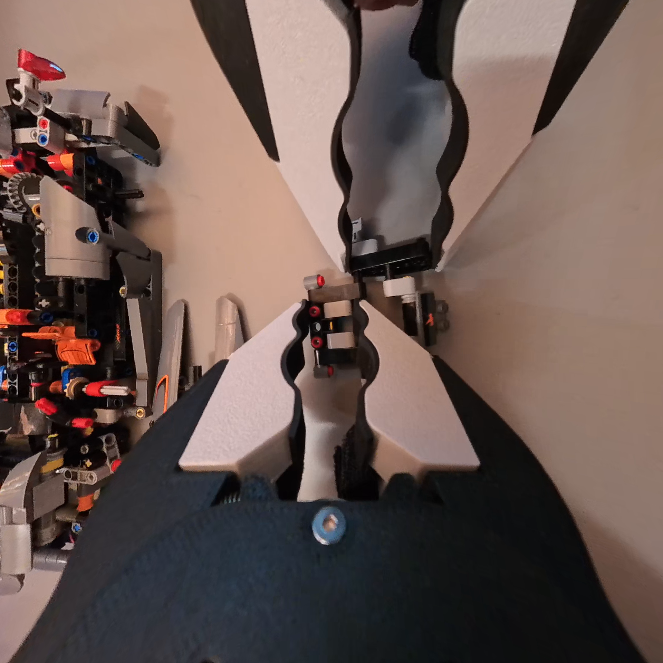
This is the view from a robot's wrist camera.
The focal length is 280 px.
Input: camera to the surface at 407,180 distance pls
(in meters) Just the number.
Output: 0.152
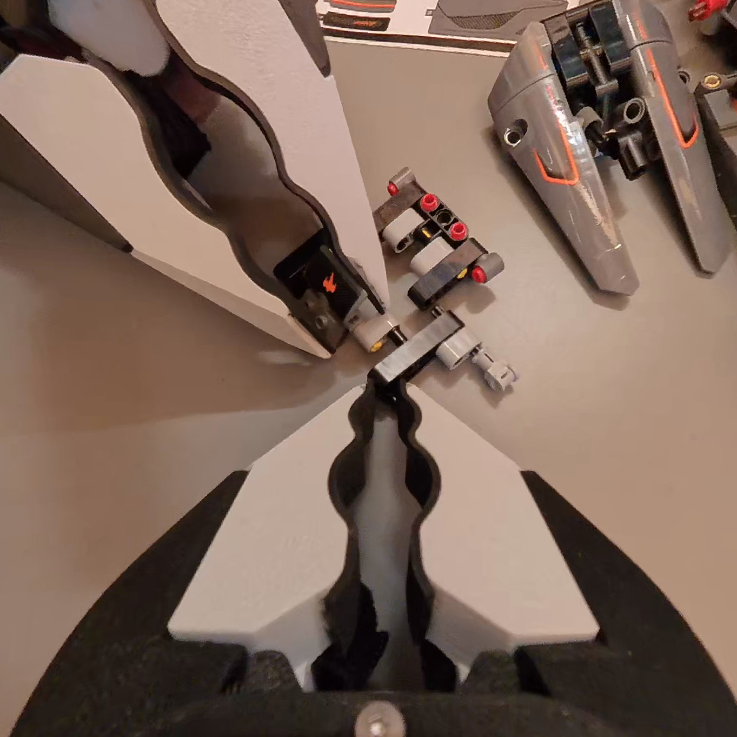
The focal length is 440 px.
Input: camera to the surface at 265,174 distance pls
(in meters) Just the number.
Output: 0.208
